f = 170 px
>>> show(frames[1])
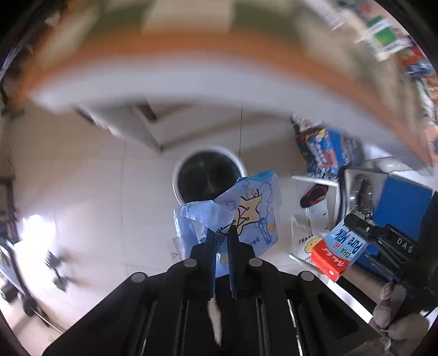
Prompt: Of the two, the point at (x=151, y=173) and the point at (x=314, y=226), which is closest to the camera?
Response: The point at (x=151, y=173).

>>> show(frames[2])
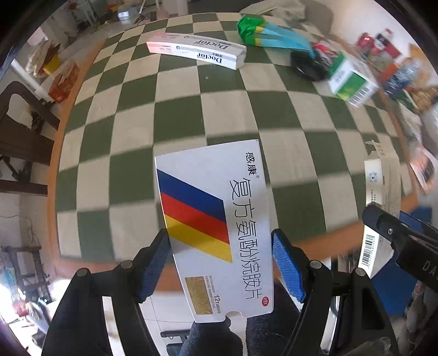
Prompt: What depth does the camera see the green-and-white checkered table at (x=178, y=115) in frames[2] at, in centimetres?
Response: 24.7 centimetres.

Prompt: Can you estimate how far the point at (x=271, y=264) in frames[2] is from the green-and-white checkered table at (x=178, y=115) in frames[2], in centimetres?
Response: 24.4 centimetres.

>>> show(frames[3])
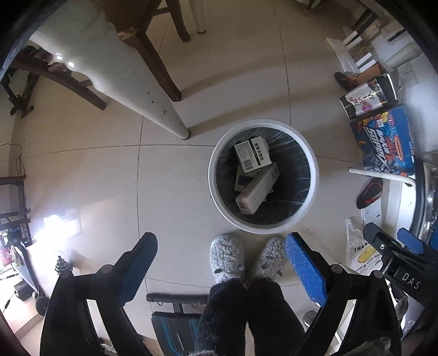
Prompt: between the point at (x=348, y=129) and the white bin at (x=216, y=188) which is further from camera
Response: The point at (x=348, y=129).

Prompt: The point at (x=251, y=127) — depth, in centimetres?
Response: 34.5 centimetres.

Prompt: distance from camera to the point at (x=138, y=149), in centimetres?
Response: 61.5 centimetres.

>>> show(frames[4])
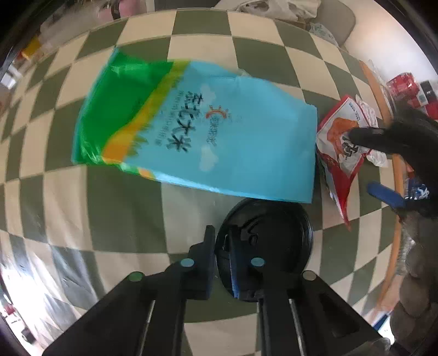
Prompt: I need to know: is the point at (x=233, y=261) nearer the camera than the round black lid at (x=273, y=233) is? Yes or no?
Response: Yes.

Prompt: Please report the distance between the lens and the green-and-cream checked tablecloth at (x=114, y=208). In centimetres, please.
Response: 12.3 centimetres.

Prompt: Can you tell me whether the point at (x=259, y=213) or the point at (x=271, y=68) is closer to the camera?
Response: The point at (x=259, y=213).

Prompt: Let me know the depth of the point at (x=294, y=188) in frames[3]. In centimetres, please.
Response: 42.0 centimetres.

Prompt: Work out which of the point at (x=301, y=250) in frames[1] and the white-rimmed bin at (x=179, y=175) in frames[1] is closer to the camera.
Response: The white-rimmed bin at (x=179, y=175) in frames[1].

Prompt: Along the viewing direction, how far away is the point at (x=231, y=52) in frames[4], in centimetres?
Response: 15.3 centimetres.

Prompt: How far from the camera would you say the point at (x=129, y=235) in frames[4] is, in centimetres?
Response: 12.4 centimetres.

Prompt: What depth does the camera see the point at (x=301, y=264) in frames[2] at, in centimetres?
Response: 7.4 centimetres.

